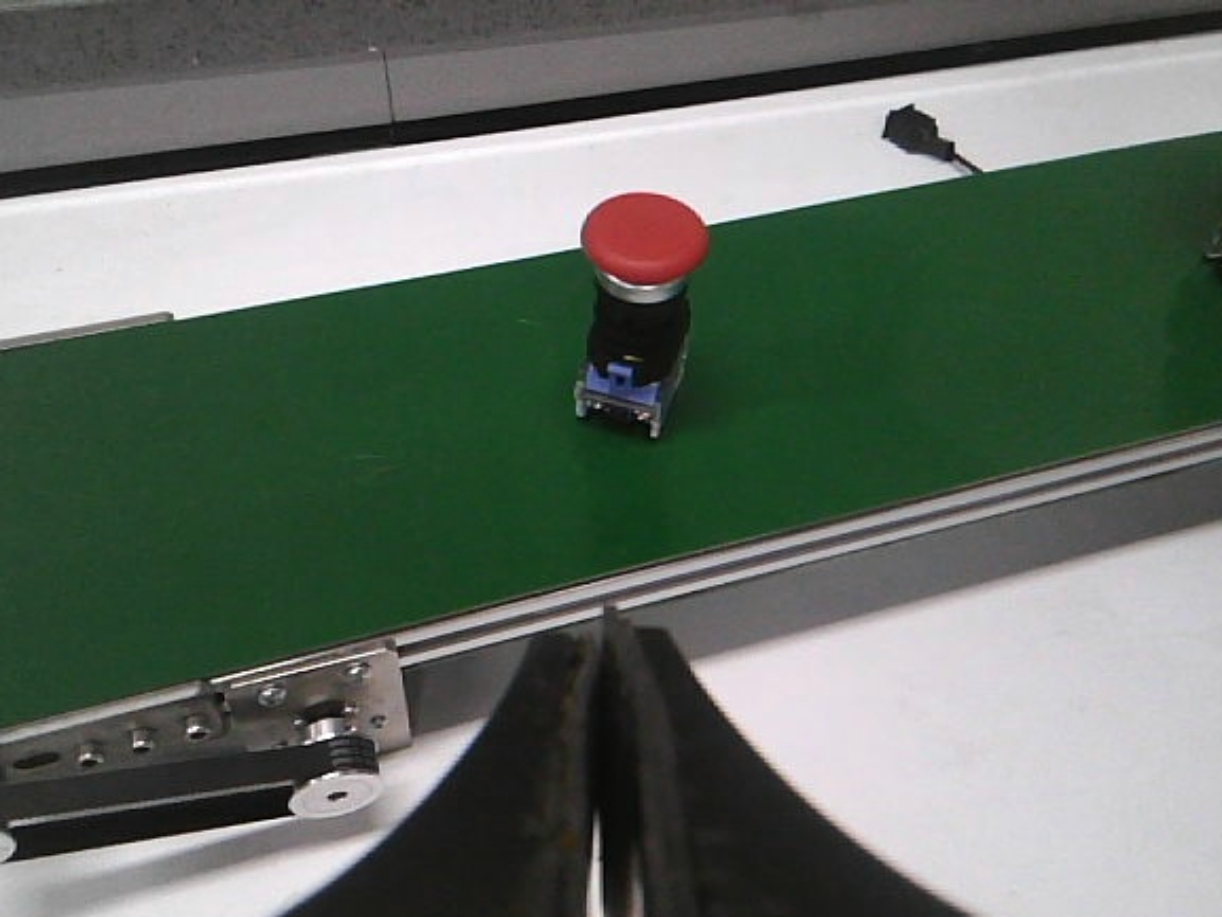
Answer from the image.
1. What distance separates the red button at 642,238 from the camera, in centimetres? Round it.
29 centimetres
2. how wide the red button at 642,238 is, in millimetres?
35 millimetres
